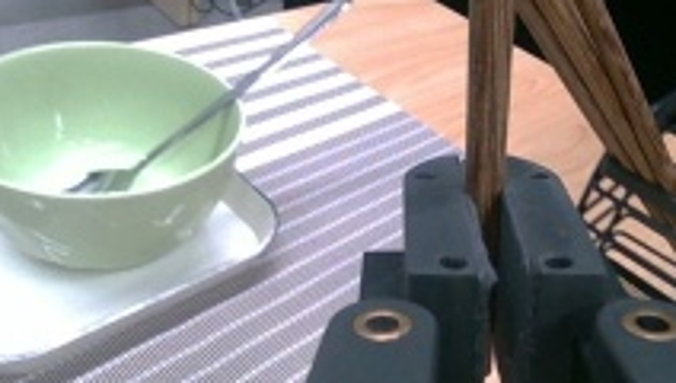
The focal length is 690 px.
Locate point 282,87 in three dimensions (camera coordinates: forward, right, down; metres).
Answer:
(0.481, -0.037, -0.071)

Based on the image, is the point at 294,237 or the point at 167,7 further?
the point at 167,7

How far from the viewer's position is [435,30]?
1.958ft

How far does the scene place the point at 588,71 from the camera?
8.06 inches

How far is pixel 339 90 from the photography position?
489mm

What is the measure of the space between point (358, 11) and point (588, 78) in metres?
0.417

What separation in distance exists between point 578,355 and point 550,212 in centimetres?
2.0

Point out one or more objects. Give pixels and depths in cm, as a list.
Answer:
- metal fork [189, 126]: 33.6 cm

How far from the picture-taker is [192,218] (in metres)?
0.314

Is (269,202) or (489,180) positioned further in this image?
(269,202)

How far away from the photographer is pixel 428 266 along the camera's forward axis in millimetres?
78

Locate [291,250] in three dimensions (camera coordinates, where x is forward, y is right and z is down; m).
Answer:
(0.359, -0.023, 0.030)

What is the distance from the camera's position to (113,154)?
14.40 inches

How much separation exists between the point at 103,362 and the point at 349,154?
196mm

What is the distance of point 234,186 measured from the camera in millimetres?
367

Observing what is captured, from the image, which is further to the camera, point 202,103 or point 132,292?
point 202,103

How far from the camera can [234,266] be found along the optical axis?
32.4 centimetres

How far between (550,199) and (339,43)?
0.472 metres
